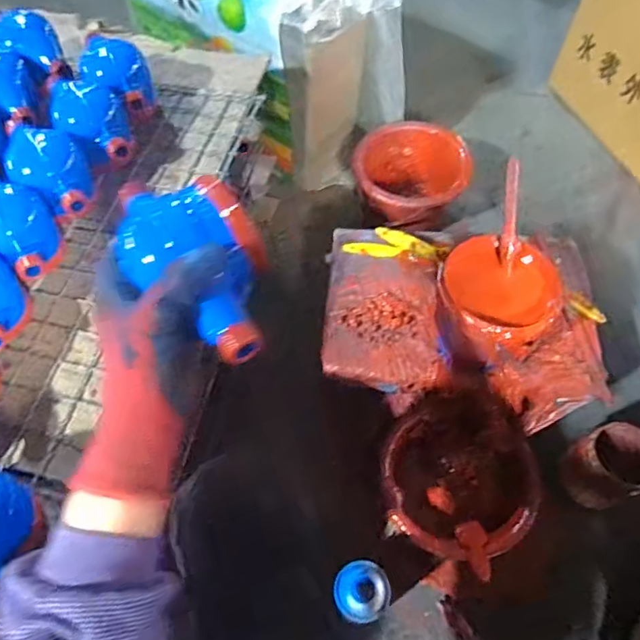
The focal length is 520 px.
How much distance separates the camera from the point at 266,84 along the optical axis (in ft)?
3.046

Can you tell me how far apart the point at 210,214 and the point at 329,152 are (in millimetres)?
819

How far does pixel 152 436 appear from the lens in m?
0.299

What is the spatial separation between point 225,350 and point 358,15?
65.8 centimetres

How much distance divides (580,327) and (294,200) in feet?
2.044

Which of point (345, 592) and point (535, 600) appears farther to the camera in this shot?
point (535, 600)

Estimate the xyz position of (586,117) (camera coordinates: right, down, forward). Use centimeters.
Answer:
(56.3, -43.1, 113.4)

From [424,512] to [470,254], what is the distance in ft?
1.254

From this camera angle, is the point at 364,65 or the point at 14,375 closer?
the point at 14,375

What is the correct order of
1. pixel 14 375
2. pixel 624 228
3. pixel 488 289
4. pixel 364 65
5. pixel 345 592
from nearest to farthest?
pixel 14 375 < pixel 345 592 < pixel 488 289 < pixel 364 65 < pixel 624 228

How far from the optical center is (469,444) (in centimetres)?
77.0

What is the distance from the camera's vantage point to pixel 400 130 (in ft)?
3.308

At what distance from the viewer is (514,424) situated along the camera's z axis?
0.742m

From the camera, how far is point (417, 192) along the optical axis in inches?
42.63

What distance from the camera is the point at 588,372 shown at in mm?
712

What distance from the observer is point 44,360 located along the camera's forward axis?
1.705 ft

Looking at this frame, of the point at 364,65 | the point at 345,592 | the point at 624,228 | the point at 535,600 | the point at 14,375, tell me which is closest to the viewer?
the point at 14,375

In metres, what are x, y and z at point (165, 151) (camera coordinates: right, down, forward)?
(-0.200, -0.217, 0.671)

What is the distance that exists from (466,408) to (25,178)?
0.642 m

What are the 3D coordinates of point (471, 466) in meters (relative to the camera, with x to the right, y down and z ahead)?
(0.219, 0.212, 0.766)

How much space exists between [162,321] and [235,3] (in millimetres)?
724

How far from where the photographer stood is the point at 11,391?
1.647ft

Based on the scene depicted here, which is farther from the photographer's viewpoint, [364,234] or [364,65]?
[364,65]
